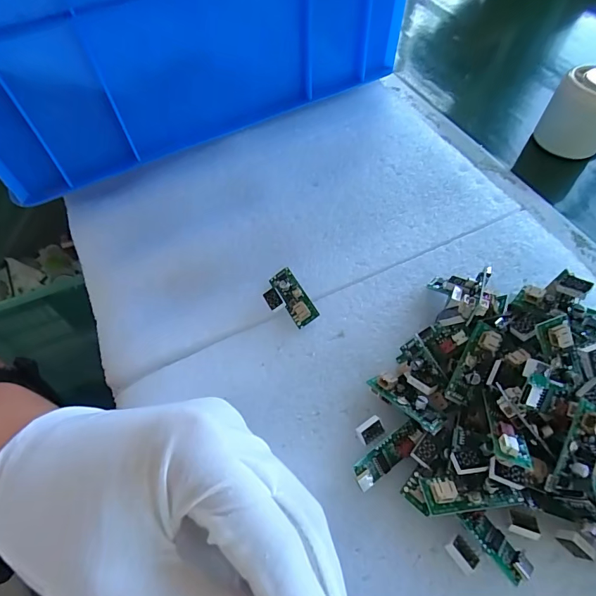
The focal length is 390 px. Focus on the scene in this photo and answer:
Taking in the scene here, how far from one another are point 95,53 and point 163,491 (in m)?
0.242

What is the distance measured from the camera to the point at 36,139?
0.819 feet

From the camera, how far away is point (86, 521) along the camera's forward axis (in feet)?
0.394

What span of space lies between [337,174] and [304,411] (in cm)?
17.3

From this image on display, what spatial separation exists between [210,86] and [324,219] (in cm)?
14.1

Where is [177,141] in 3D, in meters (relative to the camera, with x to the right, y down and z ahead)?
(-0.091, -0.119, 0.297)

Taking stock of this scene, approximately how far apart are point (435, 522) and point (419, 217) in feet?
0.577

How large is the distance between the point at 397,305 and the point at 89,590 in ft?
0.597

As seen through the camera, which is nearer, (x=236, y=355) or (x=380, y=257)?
(x=236, y=355)

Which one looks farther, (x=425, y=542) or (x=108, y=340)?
(x=108, y=340)

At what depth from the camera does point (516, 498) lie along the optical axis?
16.0 cm

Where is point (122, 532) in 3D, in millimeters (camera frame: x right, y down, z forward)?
(-53, 71, 118)

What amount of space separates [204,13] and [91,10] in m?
0.070

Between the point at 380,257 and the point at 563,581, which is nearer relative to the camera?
the point at 563,581

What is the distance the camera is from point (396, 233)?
0.254 m

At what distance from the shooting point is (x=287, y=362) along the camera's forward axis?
0.208 metres

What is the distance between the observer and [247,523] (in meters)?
0.116

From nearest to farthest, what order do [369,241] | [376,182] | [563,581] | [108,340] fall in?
[563,581], [108,340], [369,241], [376,182]

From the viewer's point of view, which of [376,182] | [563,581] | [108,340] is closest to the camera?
[563,581]

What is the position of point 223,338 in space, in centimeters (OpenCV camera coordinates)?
(-4.1, 2.2, 21.5)

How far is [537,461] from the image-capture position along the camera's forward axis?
0.541 ft

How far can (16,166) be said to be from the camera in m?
0.257

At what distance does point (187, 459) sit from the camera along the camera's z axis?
4.80 inches
